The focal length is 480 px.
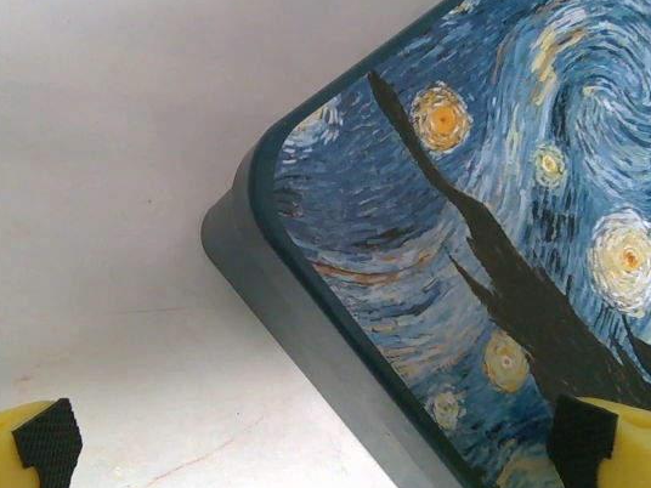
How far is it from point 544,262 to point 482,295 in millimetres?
17

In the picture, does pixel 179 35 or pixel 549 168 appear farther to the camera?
pixel 179 35

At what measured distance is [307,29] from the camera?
16.4 centimetres

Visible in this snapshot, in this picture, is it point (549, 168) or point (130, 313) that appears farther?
point (130, 313)

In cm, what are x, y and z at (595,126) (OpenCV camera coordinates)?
(5.8, -2.5, 10.5)

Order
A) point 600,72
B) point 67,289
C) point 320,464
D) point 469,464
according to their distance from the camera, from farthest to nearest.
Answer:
point 320,464 → point 67,289 → point 600,72 → point 469,464

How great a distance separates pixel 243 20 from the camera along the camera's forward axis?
0.155 m

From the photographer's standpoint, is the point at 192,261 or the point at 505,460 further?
the point at 192,261

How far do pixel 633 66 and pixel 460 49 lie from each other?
4.8cm

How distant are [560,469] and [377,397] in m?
0.038

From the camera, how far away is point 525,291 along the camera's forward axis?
3.69 inches

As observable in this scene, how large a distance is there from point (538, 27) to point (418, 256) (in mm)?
57

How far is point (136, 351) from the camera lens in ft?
0.438

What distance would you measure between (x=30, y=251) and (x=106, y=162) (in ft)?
0.106

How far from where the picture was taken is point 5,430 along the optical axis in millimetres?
74

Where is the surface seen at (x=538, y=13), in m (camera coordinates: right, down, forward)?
(0.044, -0.048, 0.101)

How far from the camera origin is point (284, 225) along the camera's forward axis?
0.076 metres

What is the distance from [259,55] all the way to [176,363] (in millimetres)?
101

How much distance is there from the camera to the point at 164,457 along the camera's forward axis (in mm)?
134

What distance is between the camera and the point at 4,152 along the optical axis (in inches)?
4.92

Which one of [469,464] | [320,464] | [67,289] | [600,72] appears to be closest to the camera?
[469,464]

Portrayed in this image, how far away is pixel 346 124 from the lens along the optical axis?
0.082m

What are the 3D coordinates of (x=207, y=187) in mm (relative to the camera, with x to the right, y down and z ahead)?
(-36, -17, 145)
